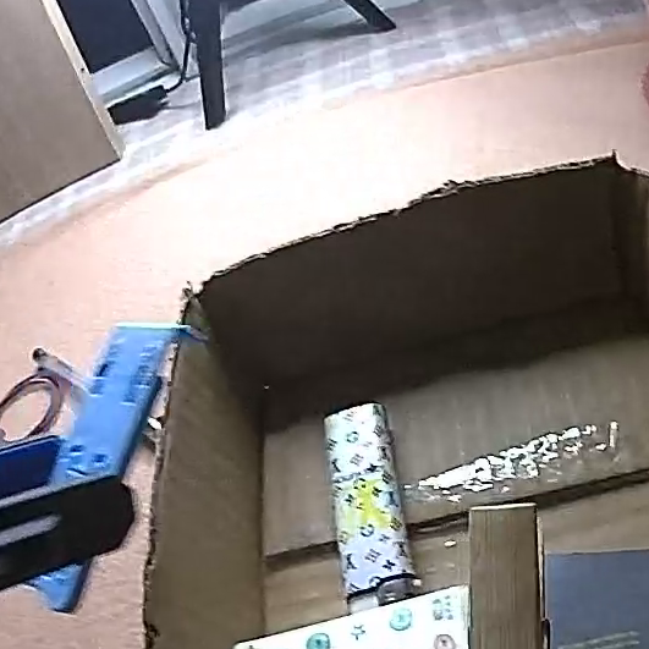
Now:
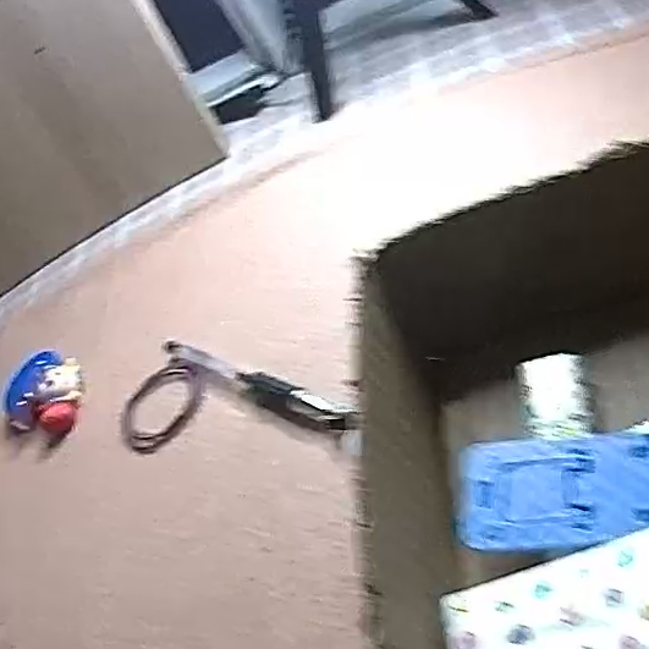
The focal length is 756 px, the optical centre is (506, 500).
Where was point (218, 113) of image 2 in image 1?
[115, 113]
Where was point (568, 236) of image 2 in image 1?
[396, 274]
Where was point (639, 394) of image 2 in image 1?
[453, 438]
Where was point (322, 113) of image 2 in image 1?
[211, 121]
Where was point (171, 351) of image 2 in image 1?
[38, 359]
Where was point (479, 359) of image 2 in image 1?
[312, 392]
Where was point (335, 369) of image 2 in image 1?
hidden
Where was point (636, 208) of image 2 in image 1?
[465, 248]
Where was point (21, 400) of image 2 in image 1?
out of view
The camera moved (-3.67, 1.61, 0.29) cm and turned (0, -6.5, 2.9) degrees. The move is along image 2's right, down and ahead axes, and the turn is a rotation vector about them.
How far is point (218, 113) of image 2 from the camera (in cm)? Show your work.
In image 1: (115, 113)
Lens distortion: too large to triangulate
Depth by eye ≈ 51.2 cm
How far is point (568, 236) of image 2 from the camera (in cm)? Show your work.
In image 1: (396, 274)
Lens distortion: too large to triangulate
Depth by eye ≈ 26.3 cm
